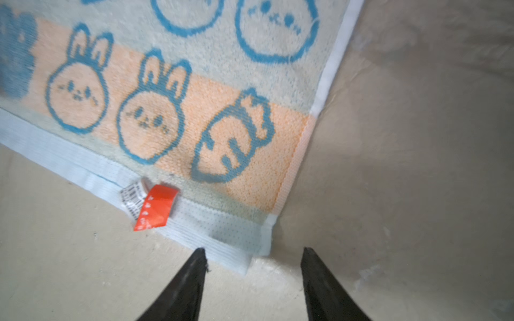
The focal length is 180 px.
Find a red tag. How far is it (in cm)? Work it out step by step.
Pixel: (158, 204)
Endpoints: (142, 205), (169, 215)
Span in the image = sqrt((169 - 142)^2 + (215 - 205)^2) = 29 px
Real span ≈ 1.8 cm
Distance from the camera = focal length * real span / span in the image = 180 * 1.8 / 29 = 11.2 cm
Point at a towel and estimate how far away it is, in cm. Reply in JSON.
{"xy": [182, 90], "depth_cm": 12.0}
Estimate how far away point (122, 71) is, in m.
0.13
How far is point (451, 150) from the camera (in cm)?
10.0
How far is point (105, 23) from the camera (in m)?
0.12
